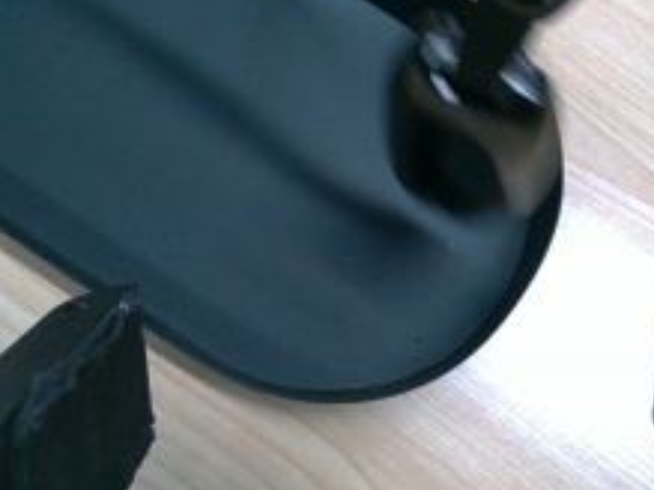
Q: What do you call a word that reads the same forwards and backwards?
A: A palindrome
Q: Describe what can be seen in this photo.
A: A dark tray with a rounded end lies on a light wood-grain surface, with black gripper parts at the lower left and a blurred dark shape at the upper right.
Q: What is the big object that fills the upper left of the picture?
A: It is a dark tray with a raised rim.
Q: How far away does the point at x=335, y=413 sit from the point where this was shot in inches? A rough figure will do.
A: Its depth is about 9 inches.
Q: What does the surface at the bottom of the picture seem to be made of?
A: It seems to be made of light wood, or something with a wood-grain finish.
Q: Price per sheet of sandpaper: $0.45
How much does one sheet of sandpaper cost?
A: $0.45 per sheet
